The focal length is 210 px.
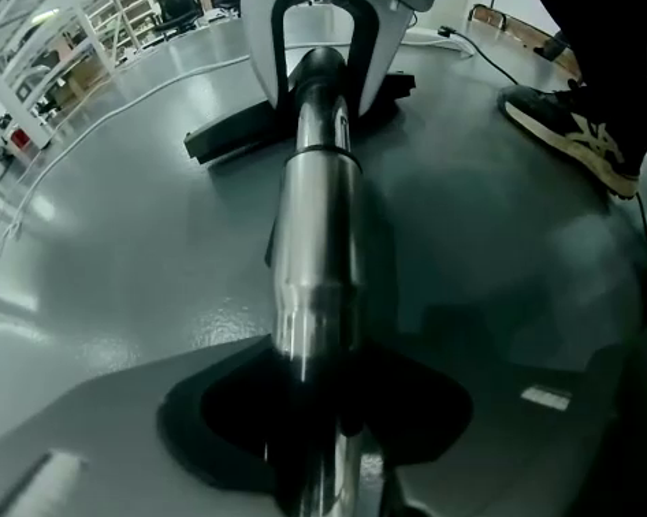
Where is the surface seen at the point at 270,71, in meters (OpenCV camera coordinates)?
(-0.035, -0.126, 0.104)

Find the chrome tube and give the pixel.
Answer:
(312, 245)

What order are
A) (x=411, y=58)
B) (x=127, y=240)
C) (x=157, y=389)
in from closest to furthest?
(x=157, y=389) < (x=127, y=240) < (x=411, y=58)

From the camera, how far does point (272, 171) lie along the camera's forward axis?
0.604 ft

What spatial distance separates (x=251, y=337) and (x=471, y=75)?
1.899ft

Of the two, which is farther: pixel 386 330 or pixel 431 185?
pixel 431 185

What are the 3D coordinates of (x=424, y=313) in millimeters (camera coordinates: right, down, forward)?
(72, 40, 139)

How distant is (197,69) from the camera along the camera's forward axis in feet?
1.115

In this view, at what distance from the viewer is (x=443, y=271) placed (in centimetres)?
15.0

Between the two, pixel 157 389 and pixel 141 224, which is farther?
pixel 141 224

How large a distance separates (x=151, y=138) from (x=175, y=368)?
328 mm

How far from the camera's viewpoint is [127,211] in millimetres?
177

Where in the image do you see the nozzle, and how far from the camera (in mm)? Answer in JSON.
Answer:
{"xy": [238, 136], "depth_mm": 166}

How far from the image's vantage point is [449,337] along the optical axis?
0.436 feet

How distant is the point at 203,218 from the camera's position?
168 mm

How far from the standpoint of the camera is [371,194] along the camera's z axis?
0.175 metres

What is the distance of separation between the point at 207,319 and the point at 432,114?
1.126 feet

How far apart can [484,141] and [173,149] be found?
410 millimetres

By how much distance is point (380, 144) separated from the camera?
0.650 ft
